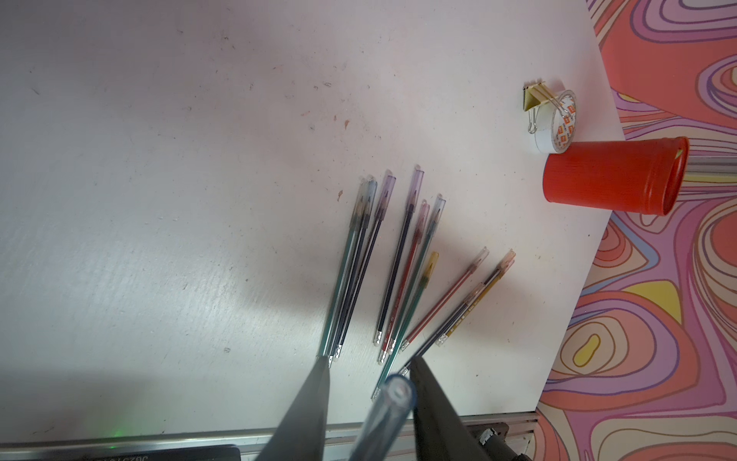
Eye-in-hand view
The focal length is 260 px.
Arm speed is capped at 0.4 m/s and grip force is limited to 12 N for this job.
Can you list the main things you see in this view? Pen refills, red cup, tape roll, binder clip, white table
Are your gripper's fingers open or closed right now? Open, at least partly
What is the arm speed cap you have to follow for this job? The arm speed cap is 0.4 m/s.
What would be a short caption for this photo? Colorful pen refills scattered on a white tabletop
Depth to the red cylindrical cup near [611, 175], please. 392 millimeters
